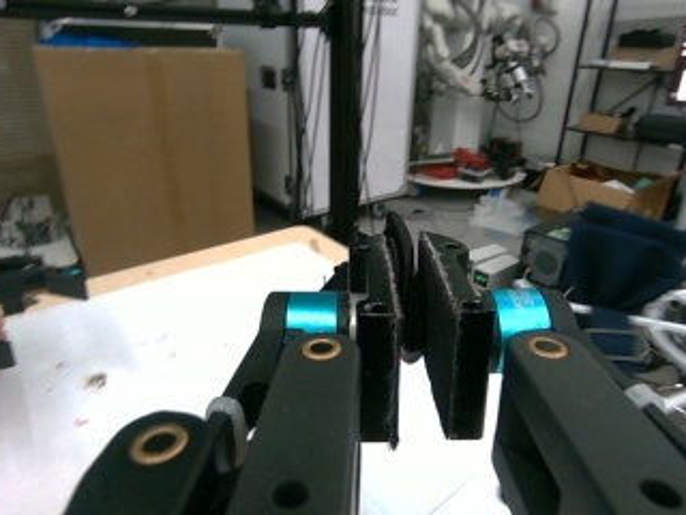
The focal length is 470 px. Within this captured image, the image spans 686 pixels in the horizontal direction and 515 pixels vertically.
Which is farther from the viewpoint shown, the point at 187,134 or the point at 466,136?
the point at 466,136

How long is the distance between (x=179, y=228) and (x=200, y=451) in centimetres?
209.3

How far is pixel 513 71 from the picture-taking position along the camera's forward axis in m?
2.856

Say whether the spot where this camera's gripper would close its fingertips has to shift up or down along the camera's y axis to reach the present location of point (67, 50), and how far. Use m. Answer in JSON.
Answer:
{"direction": "up", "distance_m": 0.710}

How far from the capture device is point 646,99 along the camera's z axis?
2778 millimetres

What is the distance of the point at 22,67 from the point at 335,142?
5.581 feet

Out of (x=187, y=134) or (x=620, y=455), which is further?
(x=187, y=134)

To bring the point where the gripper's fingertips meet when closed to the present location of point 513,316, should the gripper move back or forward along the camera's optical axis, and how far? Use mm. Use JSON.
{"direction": "back", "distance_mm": 29}

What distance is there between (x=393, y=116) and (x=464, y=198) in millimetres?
820

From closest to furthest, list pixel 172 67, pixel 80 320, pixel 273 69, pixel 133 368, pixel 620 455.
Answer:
pixel 620 455 → pixel 133 368 → pixel 80 320 → pixel 172 67 → pixel 273 69

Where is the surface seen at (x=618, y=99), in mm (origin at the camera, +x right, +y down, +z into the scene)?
(1753, -1003, 2893)

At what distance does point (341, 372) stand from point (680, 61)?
5.587ft

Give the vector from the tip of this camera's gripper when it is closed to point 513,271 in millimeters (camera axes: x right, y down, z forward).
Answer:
(659, 49, 1703)

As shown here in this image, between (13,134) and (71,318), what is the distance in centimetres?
218.7

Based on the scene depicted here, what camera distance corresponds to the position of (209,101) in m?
1.930

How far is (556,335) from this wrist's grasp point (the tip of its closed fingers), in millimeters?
46

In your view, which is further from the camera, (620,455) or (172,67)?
(172,67)

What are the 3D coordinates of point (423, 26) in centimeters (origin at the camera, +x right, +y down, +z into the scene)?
(45.4, -129.9, 260.1)

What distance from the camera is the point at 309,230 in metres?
0.856

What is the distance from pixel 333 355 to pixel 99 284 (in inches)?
26.39

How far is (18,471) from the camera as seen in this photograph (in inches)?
14.41

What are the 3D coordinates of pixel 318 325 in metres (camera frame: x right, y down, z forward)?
(-0.004, 0.012, 0.086)

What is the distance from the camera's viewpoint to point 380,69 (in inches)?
92.82

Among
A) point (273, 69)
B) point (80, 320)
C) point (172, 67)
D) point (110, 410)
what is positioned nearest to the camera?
point (110, 410)

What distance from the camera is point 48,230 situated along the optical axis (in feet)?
6.727

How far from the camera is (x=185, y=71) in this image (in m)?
1.837

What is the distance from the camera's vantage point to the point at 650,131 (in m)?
2.504
